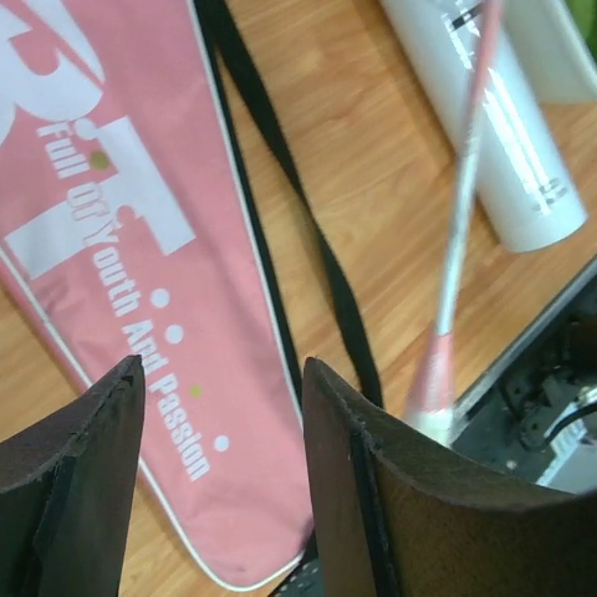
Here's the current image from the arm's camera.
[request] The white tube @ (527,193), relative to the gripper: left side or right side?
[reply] Right
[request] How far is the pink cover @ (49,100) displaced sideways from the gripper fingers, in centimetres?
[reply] 9.8 centimetres left
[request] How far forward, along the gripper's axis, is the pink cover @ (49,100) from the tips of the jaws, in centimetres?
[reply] 19.2 centimetres
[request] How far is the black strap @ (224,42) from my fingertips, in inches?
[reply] 11.0 inches
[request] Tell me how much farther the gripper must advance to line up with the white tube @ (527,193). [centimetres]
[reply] 24.4 centimetres
